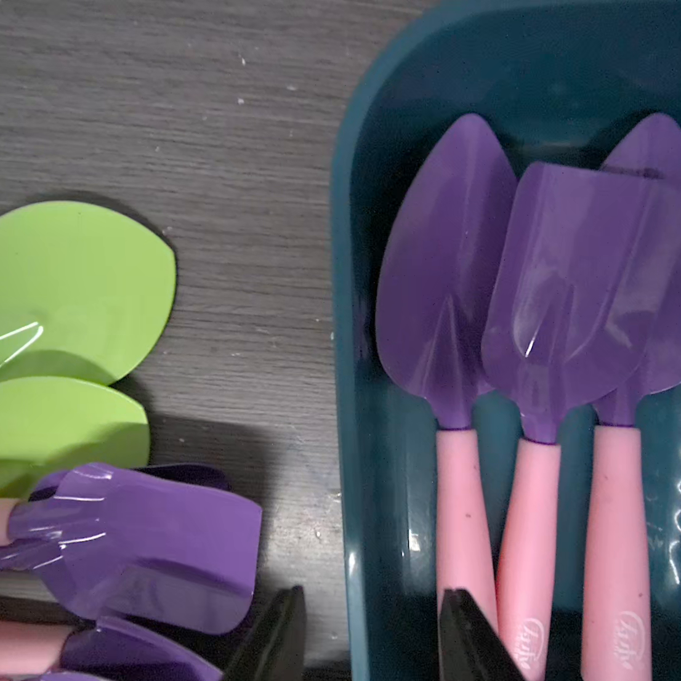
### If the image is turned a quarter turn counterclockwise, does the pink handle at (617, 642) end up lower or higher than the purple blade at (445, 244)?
Higher

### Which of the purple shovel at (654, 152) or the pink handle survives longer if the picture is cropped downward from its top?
The pink handle

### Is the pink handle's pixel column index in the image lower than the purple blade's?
No

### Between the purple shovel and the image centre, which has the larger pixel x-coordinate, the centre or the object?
The object

